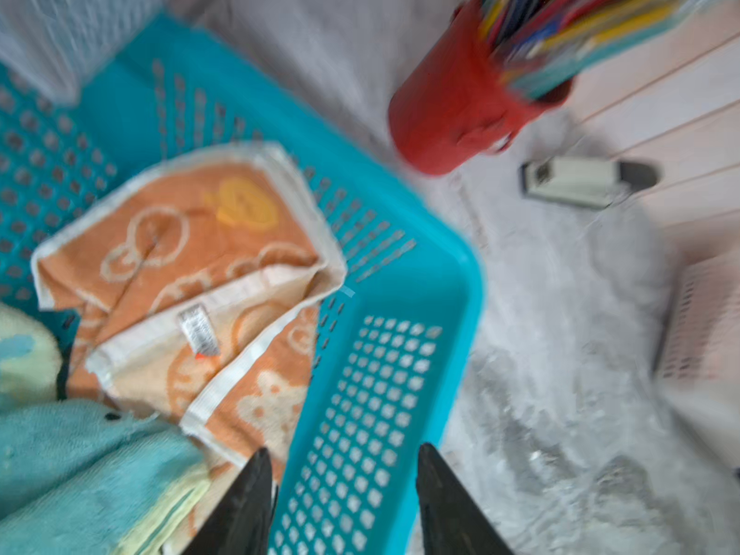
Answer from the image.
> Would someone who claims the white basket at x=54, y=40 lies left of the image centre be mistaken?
no
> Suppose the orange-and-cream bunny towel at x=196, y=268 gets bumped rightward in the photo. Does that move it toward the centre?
yes
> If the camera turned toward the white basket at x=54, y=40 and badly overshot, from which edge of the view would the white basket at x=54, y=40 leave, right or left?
right
